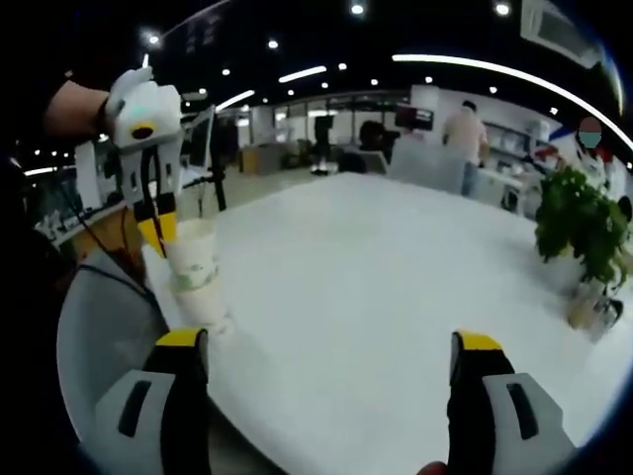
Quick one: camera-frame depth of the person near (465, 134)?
approximately 171.3 cm

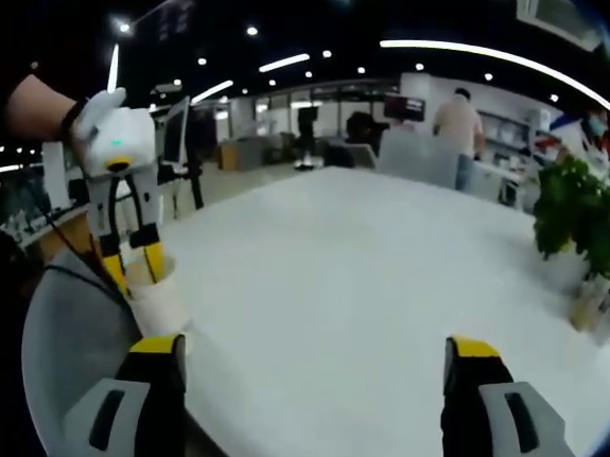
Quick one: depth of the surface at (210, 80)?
approximately 448.1 cm

